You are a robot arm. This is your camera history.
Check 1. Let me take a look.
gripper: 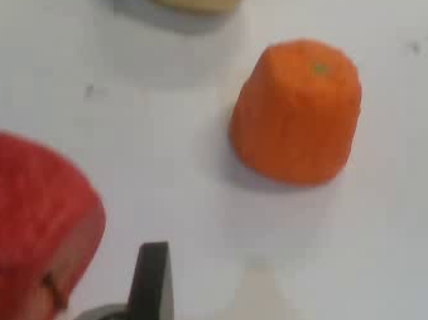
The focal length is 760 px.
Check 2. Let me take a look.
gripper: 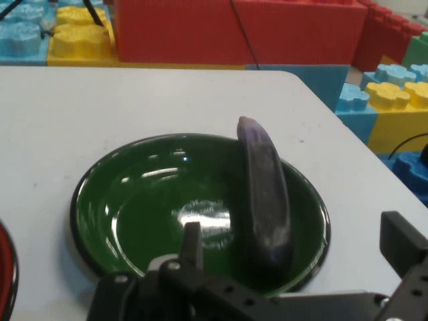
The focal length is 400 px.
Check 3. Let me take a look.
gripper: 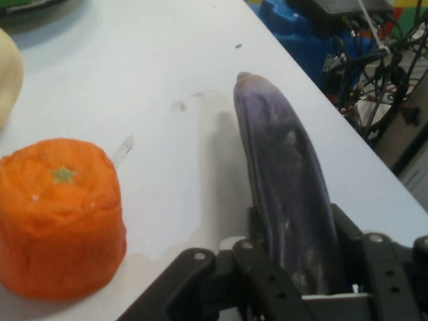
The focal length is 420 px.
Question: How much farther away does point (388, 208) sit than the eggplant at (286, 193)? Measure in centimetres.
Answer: 9.1

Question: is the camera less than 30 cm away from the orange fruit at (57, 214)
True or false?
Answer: true

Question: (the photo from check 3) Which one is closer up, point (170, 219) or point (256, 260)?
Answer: point (256, 260)

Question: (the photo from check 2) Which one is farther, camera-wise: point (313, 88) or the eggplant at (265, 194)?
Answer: point (313, 88)

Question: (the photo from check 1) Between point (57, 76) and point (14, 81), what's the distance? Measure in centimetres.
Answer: 2.1

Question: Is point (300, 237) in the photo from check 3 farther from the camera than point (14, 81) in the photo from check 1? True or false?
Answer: false

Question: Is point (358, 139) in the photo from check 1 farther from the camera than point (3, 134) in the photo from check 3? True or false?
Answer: true

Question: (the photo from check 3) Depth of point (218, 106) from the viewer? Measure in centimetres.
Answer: 30.1

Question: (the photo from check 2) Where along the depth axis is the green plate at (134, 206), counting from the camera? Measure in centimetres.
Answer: 37.7

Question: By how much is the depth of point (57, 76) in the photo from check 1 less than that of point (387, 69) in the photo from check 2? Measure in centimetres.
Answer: 103.4

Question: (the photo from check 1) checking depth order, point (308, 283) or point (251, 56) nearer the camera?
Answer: point (308, 283)

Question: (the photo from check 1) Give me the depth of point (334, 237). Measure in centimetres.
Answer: 34.4

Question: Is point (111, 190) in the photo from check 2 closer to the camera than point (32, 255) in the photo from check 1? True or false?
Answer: false

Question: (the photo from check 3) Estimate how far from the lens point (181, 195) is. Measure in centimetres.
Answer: 23.7

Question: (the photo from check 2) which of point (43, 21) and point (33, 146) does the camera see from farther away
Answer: point (43, 21)

